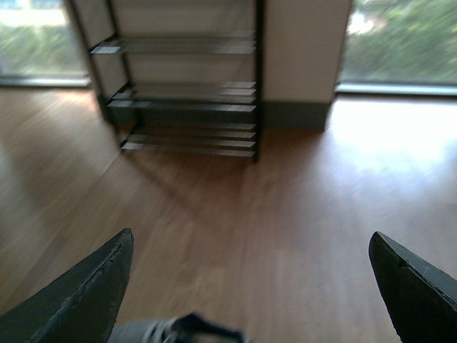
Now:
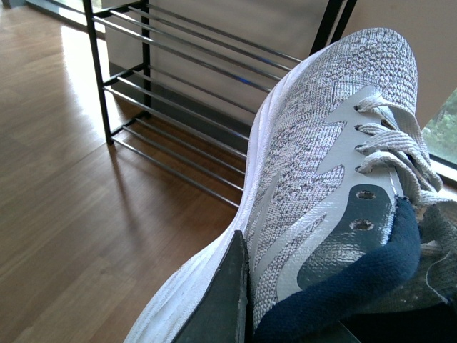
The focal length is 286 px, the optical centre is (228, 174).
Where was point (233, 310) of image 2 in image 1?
on the gripper
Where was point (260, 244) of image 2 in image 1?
moved
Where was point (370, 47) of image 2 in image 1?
out of view
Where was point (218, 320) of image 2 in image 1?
on the gripper
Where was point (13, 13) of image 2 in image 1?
out of view
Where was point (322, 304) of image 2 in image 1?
on the gripper
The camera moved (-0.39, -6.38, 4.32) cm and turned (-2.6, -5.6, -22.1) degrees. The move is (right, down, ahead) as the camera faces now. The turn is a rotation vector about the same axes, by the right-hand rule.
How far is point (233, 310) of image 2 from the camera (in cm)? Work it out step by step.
Match in image 1: it moves with the camera, so can't triangulate
Depth by eye ~ 6.3 cm
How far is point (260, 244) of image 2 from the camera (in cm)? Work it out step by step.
Match in image 1: it moved, so can't triangulate
Depth by eye ~ 8.2 cm
